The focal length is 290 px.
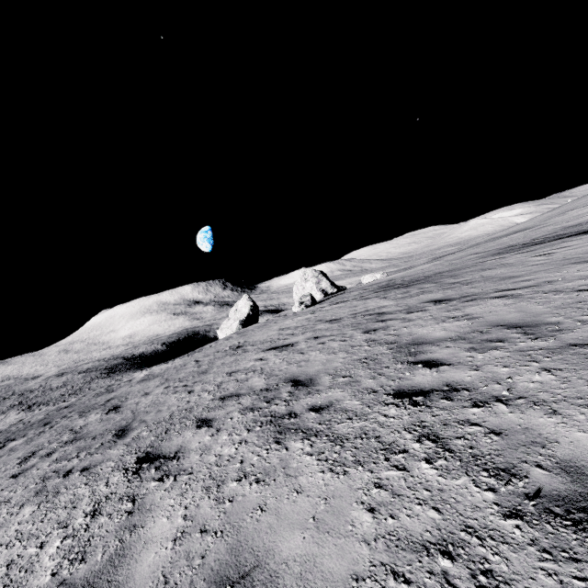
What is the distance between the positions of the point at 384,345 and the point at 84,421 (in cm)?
900

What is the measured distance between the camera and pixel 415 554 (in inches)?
79.7

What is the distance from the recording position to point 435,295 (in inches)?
408

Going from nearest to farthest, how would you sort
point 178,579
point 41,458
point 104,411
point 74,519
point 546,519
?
1. point 546,519
2. point 178,579
3. point 74,519
4. point 41,458
5. point 104,411

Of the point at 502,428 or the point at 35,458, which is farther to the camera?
the point at 35,458

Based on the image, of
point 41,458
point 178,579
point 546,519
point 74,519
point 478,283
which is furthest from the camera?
point 478,283

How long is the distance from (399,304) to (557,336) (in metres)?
6.49

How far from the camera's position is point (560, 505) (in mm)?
2062

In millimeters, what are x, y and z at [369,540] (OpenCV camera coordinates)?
(570, 1855, 2211)

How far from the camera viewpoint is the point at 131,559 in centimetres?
274

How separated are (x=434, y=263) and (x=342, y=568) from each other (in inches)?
1165

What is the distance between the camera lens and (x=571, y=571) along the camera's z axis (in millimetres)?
1690

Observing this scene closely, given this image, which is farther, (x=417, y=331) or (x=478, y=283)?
(x=478, y=283)

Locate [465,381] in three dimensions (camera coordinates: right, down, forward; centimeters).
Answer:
(231, 118, 397)

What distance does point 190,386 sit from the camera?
877 cm

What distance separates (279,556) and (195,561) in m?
0.79

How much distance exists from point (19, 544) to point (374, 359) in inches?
223

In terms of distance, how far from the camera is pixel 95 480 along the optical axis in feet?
14.8

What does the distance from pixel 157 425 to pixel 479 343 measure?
6421 millimetres

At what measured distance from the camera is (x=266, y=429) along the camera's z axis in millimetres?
4340

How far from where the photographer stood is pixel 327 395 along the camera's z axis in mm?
4836

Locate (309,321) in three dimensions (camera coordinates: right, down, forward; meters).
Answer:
(0.77, 1.37, 14.84)
